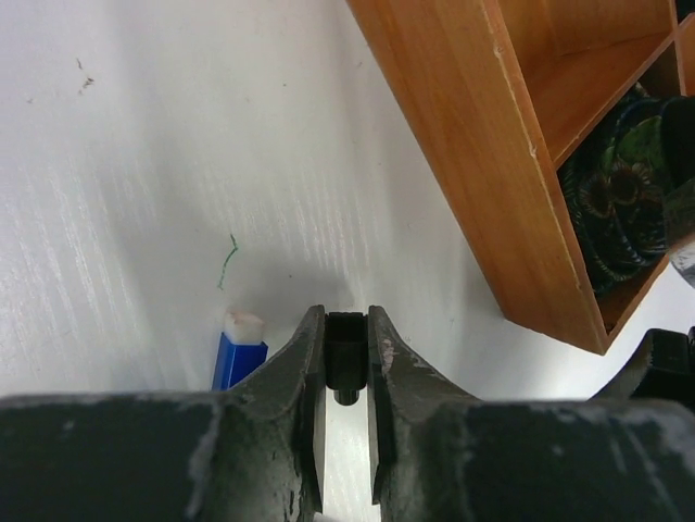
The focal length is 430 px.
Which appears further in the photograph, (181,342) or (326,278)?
(326,278)

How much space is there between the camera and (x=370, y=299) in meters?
0.162

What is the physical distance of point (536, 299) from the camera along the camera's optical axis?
0.176m

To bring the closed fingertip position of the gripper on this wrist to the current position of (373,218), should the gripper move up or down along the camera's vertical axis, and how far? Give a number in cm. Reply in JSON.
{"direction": "up", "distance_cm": 3.5}

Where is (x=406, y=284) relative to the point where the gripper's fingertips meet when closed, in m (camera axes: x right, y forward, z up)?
(0.023, 0.021, 0.010)

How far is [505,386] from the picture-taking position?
0.221 metres

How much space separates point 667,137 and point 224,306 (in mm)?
149

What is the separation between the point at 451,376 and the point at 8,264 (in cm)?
16.8

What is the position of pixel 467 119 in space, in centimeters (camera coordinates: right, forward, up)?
(3.6, 13.3, 4.4)

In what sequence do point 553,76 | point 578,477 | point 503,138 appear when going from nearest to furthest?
point 578,477 → point 503,138 → point 553,76

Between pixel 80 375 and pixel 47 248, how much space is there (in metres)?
0.036

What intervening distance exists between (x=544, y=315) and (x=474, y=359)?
4.0 centimetres

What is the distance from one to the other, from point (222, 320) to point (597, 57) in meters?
0.173

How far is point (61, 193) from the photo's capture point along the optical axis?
0.104 meters

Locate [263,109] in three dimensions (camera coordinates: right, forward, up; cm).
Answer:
(-2.7, 12.7, 4.5)

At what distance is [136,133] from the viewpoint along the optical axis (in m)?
0.111

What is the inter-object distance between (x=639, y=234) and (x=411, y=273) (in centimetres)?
8.4

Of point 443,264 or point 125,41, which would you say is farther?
point 443,264

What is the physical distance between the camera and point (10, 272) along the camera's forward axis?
0.335ft

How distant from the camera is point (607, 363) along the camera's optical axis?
27.9 cm

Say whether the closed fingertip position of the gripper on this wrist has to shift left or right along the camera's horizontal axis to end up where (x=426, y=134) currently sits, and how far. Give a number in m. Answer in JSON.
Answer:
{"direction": "right", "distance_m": 0.028}

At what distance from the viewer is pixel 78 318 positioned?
0.112 meters

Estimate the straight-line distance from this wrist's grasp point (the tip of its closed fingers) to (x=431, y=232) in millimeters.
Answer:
51

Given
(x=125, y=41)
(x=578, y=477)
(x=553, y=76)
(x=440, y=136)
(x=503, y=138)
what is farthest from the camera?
(x=553, y=76)

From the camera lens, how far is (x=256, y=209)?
0.433 ft

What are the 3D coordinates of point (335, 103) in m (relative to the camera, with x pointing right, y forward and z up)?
(-0.006, 0.139, 0.051)

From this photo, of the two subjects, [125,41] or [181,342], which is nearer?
[125,41]
